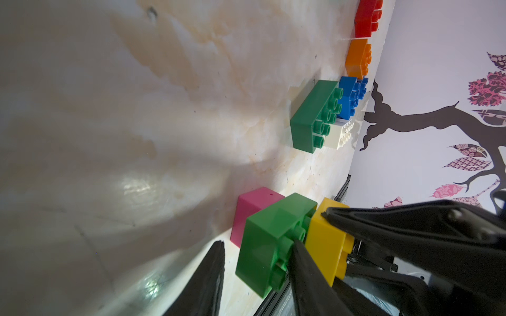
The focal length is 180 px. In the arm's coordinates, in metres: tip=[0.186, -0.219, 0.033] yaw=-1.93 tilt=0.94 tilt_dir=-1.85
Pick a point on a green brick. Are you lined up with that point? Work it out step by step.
Green brick: at (262, 246)
Where the gripper would land if lowered vertically: (254, 251)
Error right in the picture ≈ -0.005 m, after correcting for the viewing angle (in raw pixels, the point is right of the landing spot)
Error up in the picture ≈ 0.013 m
Picture right, in the arm's axes = (cos(yaw), sin(yaw)) = (cos(-1.93), sin(-1.93)) = (-0.352, -0.936)
Picture up, in the arm's axes = (-sin(yaw), cos(yaw)) = (0.936, -0.352)
Move = error right × picture right + error up × picture up = -0.005 × (-0.352, -0.936) + 0.013 × (0.936, -0.352) = (0.014, 0.000) m
New position = tip + move = (0.186, -0.219) + (0.014, 0.000) = (0.200, -0.219) m
Length of the move = √(0.014² + 0.000²) = 0.014 m
Lined up (within 0.02 m)? 0.014 < 0.02, so yes
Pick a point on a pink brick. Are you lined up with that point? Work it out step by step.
Pink brick: at (252, 208)
Where the gripper would land if lowered vertically: (254, 251)
Error right in the picture ≈ 0.012 m
Error up in the picture ≈ 0.014 m
Picture right, in the arm's axes = (cos(yaw), sin(yaw)) = (cos(-1.93), sin(-1.93)) = (-0.352, -0.936)
Picture up, in the arm's axes = (-sin(yaw), cos(yaw)) = (0.936, -0.352)
Move = error right × picture right + error up × picture up = 0.012 × (-0.352, -0.936) + 0.014 × (0.936, -0.352) = (0.009, -0.016) m
New position = tip + move = (0.186, -0.219) + (0.009, -0.016) = (0.195, -0.235) m
Length of the move = √(0.009² + (-0.016)²) = 0.018 m
Lined up (within 0.02 m)? 0.018 < 0.02, so yes
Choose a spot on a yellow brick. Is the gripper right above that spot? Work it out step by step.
Yellow brick: at (325, 246)
Where the gripper would land if lowered vertically: (254, 251)
Error right in the picture ≈ 0.024 m
Error up in the picture ≈ 0.001 m
Picture right, in the arm's axes = (cos(yaw), sin(yaw)) = (cos(-1.93), sin(-1.93)) = (-0.352, -0.936)
Picture up, in the arm's axes = (-sin(yaw), cos(yaw)) = (0.936, -0.352)
Move = error right × picture right + error up × picture up = 0.024 × (-0.352, -0.936) + 0.001 × (0.936, -0.352) = (-0.008, -0.023) m
New position = tip + move = (0.186, -0.219) + (-0.008, -0.023) = (0.178, -0.242) m
Length of the move = √((-0.008)² + (-0.023)²) = 0.024 m
Lined up (within 0.02 m)? 0.024 ≥ 0.02, so no
